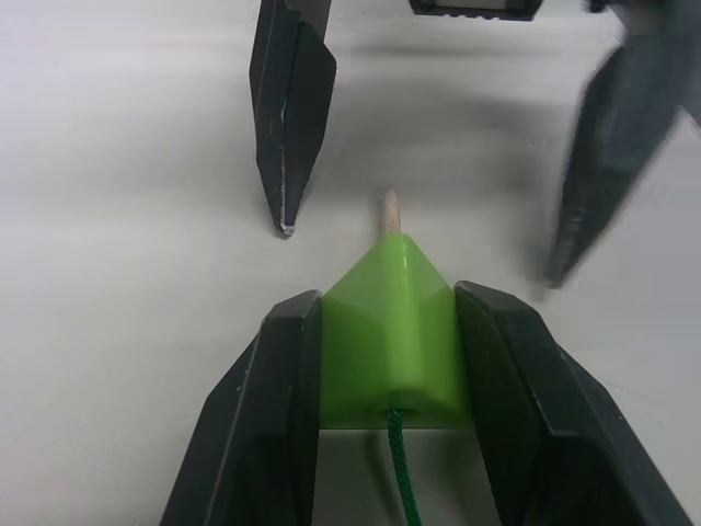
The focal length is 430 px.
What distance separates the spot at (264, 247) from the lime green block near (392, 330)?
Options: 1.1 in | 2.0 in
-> 2.0 in
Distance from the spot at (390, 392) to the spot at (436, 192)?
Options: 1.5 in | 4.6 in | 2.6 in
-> 2.6 in
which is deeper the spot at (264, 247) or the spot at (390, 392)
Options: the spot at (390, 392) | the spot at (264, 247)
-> the spot at (264, 247)
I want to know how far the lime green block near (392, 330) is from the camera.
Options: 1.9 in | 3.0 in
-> 3.0 in
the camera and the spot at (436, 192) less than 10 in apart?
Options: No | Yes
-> Yes
